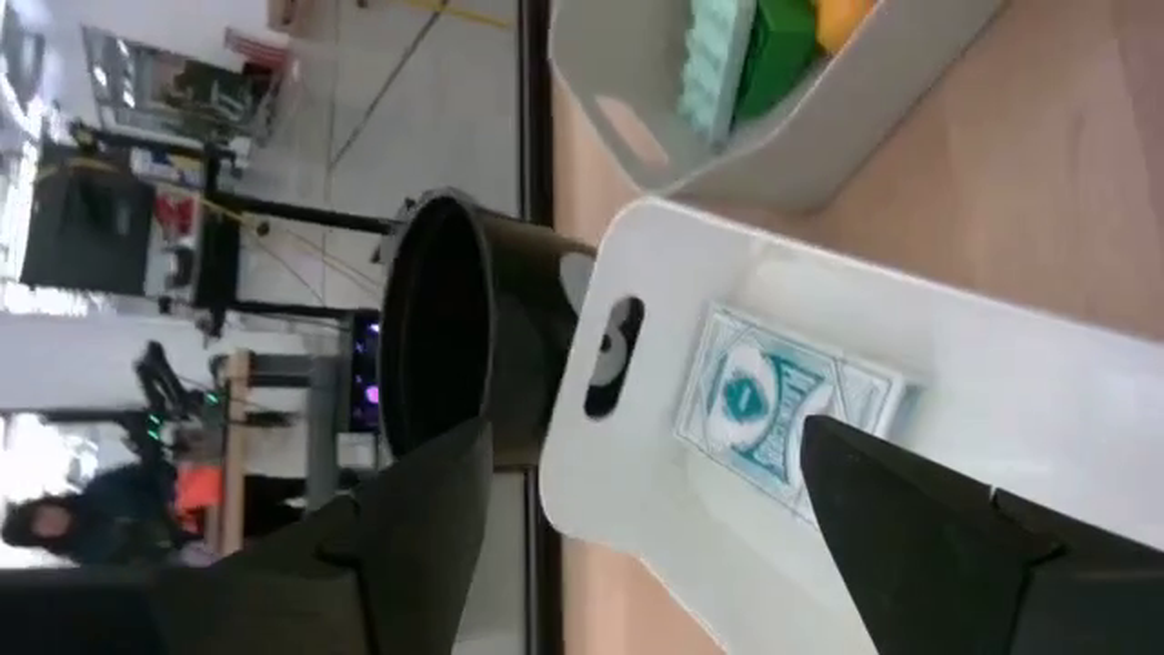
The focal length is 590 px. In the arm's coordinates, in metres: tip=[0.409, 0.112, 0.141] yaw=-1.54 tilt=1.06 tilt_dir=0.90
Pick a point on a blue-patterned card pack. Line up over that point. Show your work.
Blue-patterned card pack: pixel (773, 404)
Where the gripper would land: (977, 455)
Gap right in the image ≈ -0.069 m
Gap up in the image ≈ 0.024 m
Image right, in the arm's axes = (cos(yaw), sin(yaw)) = (cos(-1.54), sin(-1.54)) = (0.031, -1.000)
Image up, in the arm's axes = (-sin(yaw), cos(yaw)) = (1.000, 0.031)
Move = gap right * image right + gap up * image up = -0.069 * (0.031, -1.000) + 0.024 * (1.000, 0.031) = (0.022, 0.070) m
Goal = tip + move = (0.409, 0.112) + (0.022, 0.070) = (0.431, 0.182) m
Length of the move = sqrt(0.022^2 + 0.070^2) = 0.073 m
Already lined up (within 0.02 m)? 0.073 >= 0.02, so no
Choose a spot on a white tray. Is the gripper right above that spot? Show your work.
White tray: pixel (1019, 419)
Where the gripper would land: (977, 455)
Gap right in the image ≈ 0.013 m
Gap up in the image ≈ 0.011 m
Image right, in the arm's axes = (cos(yaw), sin(yaw)) = (cos(-1.54), sin(-1.54)) = (0.031, -1.000)
Image up, in the arm's axes = (-sin(yaw), cos(yaw)) = (1.000, 0.031)
Move = gap right * image right + gap up * image up = 0.013 * (0.031, -1.000) + 0.011 * (1.000, 0.031) = (0.011, -0.013) m
Goal = tip + move = (0.409, 0.112) + (0.011, -0.013) = (0.420, 0.099) m
Length of the move = sqrt(0.011^2 + (-0.013)^2) = 0.017 m
Lined up (within 0.02 m)? 0.017 < 0.02, so yes
